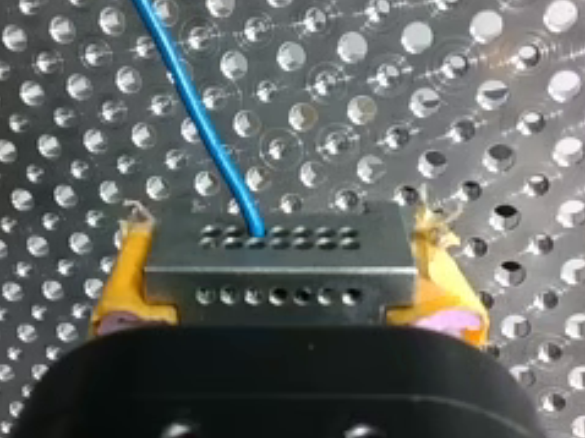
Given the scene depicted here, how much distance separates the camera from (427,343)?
86 mm

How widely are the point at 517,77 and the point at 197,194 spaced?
11.6cm

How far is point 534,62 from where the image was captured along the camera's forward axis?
0.706 feet

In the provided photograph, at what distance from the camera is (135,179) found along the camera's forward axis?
0.882ft

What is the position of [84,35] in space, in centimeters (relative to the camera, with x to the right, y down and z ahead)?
(-7.2, -6.3, 25.1)

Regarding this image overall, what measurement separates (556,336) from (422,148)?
79 millimetres

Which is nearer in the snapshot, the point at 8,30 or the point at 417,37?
the point at 417,37

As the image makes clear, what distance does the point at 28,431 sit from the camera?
0.257 feet

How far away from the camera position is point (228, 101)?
0.25 metres

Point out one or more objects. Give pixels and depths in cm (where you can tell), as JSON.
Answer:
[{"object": "blue cable", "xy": [177, 77]}, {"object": "connector", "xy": [275, 243], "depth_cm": 11.9}]

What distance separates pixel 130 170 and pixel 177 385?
0.651 feet

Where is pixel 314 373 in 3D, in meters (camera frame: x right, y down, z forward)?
(0.002, 0.017, 0.082)

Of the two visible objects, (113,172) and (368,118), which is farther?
(113,172)

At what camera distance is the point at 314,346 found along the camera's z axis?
86 mm

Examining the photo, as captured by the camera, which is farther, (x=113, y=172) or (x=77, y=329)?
(x=77, y=329)

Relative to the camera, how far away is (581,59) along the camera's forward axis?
211mm

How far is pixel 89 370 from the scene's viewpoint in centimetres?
8.3

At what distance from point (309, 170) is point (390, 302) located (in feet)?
0.45
